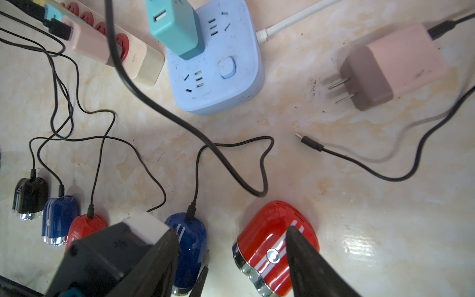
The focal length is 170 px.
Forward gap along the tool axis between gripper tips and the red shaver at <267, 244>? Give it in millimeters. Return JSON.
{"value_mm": 27}
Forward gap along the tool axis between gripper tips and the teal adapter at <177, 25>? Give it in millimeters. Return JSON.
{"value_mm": 93}
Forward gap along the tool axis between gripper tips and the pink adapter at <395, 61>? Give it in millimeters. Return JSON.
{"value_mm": 63}
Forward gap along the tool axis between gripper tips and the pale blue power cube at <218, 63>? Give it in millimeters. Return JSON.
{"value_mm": 109}
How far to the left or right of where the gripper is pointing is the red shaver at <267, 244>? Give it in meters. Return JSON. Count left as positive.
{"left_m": -0.029}
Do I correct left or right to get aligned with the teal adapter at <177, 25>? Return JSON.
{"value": "left"}
